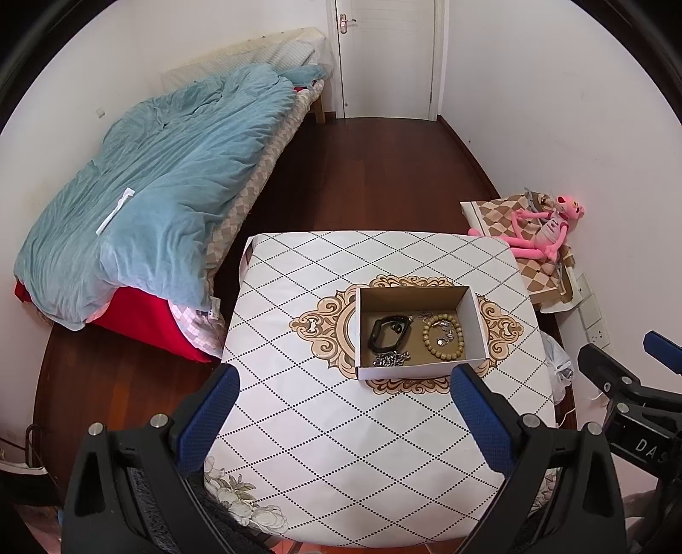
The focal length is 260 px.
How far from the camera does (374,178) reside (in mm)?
1424

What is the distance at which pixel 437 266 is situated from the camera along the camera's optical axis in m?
0.48

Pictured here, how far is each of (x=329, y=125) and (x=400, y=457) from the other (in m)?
2.35

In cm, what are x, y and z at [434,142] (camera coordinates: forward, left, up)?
(172.5, -71.8, 115.8)

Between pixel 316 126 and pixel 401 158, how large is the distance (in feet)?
3.06

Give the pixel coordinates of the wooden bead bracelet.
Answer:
[457, 340]

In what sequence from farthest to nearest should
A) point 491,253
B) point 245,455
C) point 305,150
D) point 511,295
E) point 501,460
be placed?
point 305,150 > point 491,253 > point 511,295 > point 245,455 > point 501,460

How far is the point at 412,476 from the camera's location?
0.28m

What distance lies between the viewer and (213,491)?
269mm

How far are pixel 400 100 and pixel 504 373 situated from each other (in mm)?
2386

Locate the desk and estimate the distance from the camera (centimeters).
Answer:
(323, 460), 30.7 centimeters

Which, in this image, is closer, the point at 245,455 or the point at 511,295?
the point at 245,455

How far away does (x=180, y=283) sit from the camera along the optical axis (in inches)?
16.69

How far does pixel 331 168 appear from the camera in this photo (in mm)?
1507

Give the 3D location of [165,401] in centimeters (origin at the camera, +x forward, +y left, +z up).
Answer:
(78.3, 70.1, -44.0)

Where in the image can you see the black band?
(387,333)

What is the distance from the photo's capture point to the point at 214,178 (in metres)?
0.54

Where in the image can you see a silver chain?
[390,359]

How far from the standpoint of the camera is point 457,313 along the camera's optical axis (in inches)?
16.23

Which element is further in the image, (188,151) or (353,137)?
(353,137)

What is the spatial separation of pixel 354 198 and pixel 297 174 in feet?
1.46
